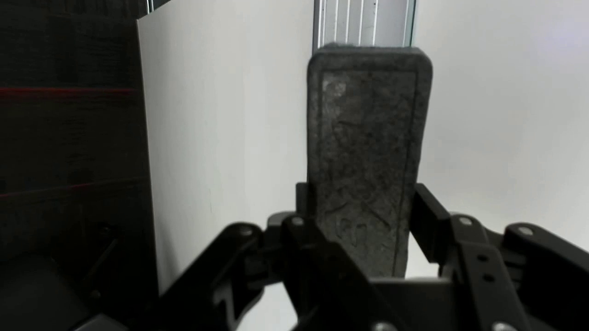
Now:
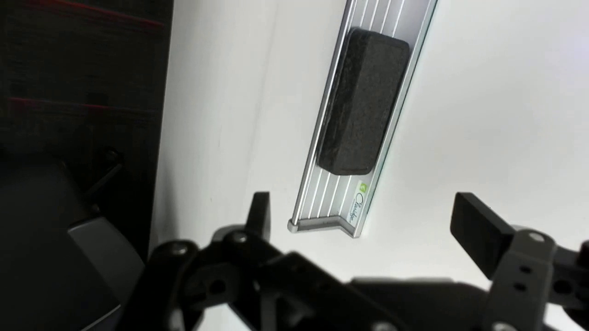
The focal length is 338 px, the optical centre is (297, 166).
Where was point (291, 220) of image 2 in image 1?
hidden
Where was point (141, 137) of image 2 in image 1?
[133, 206]
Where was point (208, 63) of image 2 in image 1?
[185, 126]
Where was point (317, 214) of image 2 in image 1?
hidden
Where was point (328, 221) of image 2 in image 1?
hidden
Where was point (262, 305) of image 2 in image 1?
on the gripper
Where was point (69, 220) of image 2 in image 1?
[67, 321]
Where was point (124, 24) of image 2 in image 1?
[96, 98]
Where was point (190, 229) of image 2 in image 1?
hidden
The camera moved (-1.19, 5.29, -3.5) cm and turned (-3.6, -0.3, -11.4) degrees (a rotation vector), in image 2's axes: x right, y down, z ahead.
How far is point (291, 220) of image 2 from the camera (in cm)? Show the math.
Match in image 1: hidden, so can't triangulate
Depth: about 34.4 cm
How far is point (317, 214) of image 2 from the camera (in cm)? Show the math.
Match in image 1: hidden, so can't triangulate
Depth: about 35.3 cm
